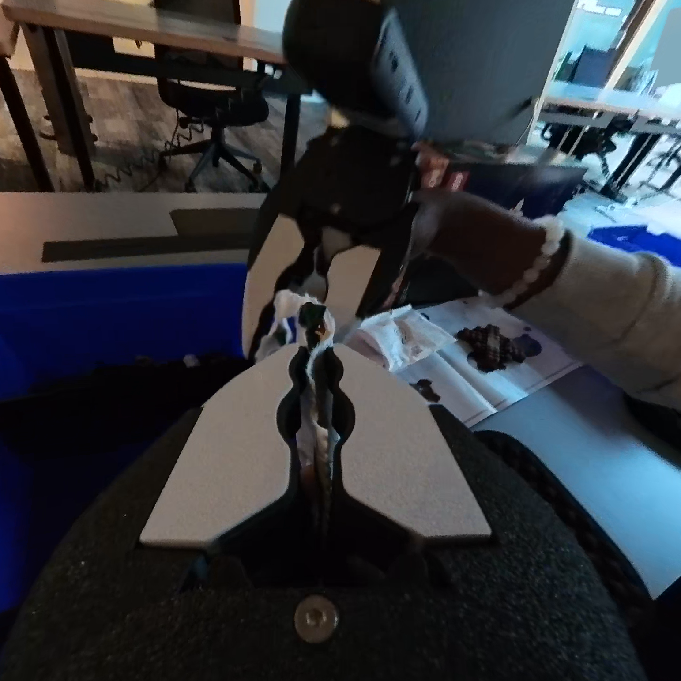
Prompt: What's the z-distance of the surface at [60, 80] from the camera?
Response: roughly 58.2 inches

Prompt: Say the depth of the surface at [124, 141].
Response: roughly 98.8 inches

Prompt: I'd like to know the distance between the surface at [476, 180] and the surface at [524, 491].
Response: roughly 16.4 inches

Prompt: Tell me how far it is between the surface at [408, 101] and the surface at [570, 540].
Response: roughly 8.0 inches

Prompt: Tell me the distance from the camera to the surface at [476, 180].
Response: roughly 16.5 inches

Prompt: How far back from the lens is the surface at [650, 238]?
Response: roughly 27.5 inches

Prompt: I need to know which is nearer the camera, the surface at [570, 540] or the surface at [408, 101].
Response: the surface at [570, 540]

